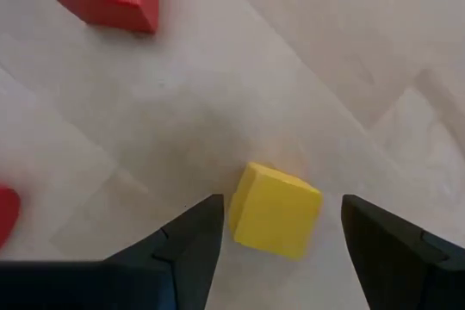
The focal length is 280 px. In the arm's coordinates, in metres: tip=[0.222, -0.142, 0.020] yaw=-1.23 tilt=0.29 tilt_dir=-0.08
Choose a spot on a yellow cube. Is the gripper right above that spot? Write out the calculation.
Yellow cube: at (274, 211)
Spot straight below the gripper: (281, 203)
Gap right in the picture ≈ -0.003 m
Gap up in the picture ≈ -0.003 m
Picture right, in the arm's axes = (cos(yaw), sin(yaw)) = (cos(-1.23), sin(-1.23)) = (0.334, -0.942)
Picture up, in the arm's axes = (-sin(yaw), cos(yaw)) = (0.942, 0.334)
Move = gap right × picture right + gap up × picture up = -0.003 × (0.334, -0.942) + (-0.003) × (0.942, 0.334) = (-0.004, 0.002) m
Goal = tip + move = (0.222, -0.142) + (-0.004, 0.002) = (0.218, -0.140) m
Length of the move = √((-0.004)² + 0.002²) = 0.004 m
Lined up (within 0.02 m)? 0.004 < 0.02, so yes
